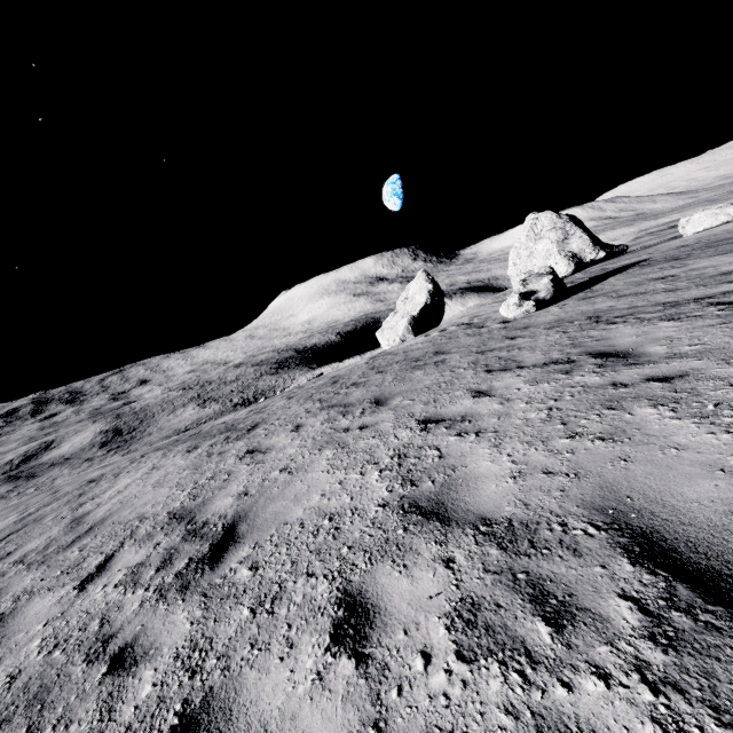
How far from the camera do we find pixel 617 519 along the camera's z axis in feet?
7.96

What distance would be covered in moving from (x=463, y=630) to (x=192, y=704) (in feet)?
5.69

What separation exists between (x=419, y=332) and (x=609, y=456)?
2904cm

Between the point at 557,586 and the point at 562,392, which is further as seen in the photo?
the point at 562,392

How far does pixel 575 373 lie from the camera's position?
520cm

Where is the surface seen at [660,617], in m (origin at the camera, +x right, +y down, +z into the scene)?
(1.41, 1.21, 1.76)

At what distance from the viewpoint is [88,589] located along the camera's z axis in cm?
431

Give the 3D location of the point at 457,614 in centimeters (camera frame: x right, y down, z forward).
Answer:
(54, 148, 219)

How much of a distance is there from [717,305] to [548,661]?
6.87 metres

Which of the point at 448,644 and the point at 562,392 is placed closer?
the point at 448,644

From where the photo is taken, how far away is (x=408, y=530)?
124 inches

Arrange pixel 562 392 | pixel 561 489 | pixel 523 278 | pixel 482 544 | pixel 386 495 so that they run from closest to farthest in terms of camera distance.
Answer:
pixel 482 544
pixel 561 489
pixel 386 495
pixel 562 392
pixel 523 278

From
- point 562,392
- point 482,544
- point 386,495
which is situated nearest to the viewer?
point 482,544

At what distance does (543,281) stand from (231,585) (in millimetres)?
12997

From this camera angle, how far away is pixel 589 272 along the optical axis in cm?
1936

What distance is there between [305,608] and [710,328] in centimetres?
616

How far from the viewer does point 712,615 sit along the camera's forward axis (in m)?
1.69

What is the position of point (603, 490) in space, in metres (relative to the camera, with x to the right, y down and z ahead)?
(1.76, 0.92, 2.73)

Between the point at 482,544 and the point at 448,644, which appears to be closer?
the point at 448,644

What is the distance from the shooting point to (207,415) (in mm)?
70750

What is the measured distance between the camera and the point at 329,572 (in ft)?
9.86

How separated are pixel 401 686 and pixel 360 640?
0.42 metres

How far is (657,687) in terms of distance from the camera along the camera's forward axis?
4.96 ft
